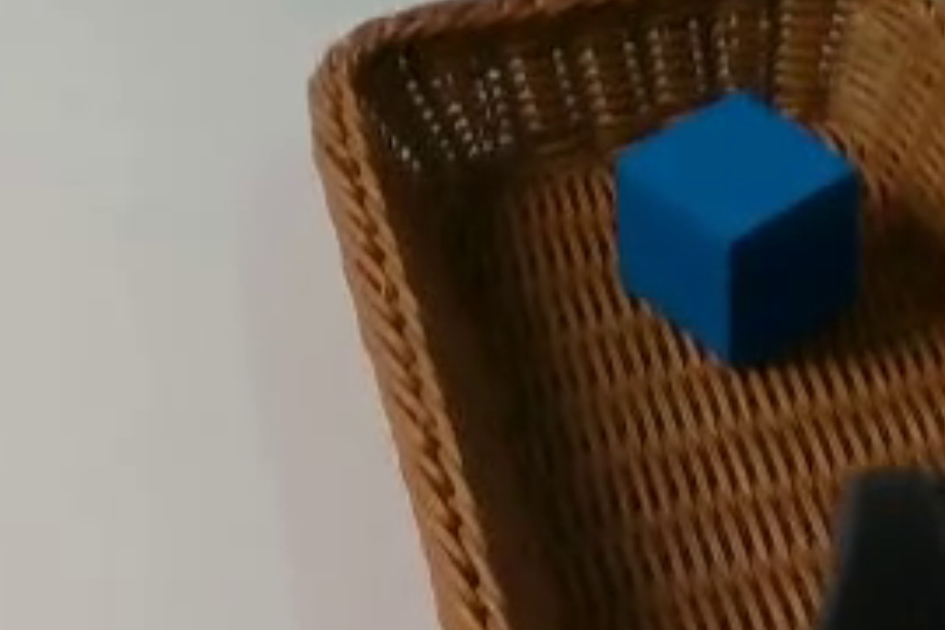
[request] With fingers that open to 3 cm, is the blue cube at x=736, y=204 narrow enough for the gripper to close around it?
[reply] no
[request] Tell me if the basket at x=628, y=495 is up or down from the blue cube at x=736, y=204 in this photo.
[reply] down
[request] Right or left: which way would the basket at x=628, y=495 need to move to be horizontally centred in the frame?
[reply] left
[request] Which side of the image should the blue cube at x=736, y=204 move toward to become horizontally centred?
[reply] left
